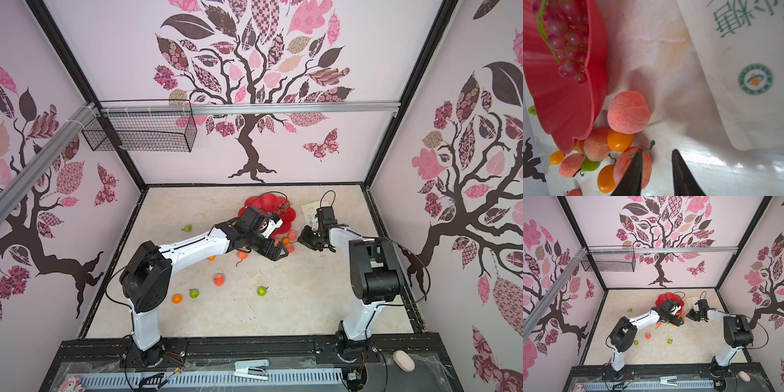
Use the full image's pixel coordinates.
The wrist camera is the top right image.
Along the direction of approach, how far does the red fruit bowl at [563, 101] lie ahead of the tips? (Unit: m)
0.126 m in the pointing direction.

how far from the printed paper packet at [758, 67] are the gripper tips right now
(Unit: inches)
About 3.7 in.

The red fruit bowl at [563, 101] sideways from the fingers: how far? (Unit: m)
Best guess: 0.181 m to the left.

